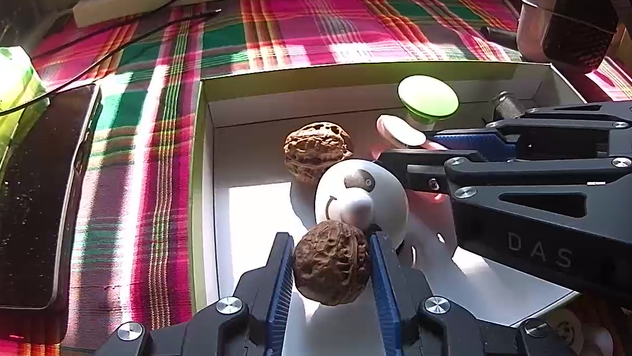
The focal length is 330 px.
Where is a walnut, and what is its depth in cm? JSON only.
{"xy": [332, 262], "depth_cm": 10.5}
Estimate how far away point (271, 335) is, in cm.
7.2
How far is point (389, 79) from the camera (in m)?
0.189
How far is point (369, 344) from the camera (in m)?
0.115
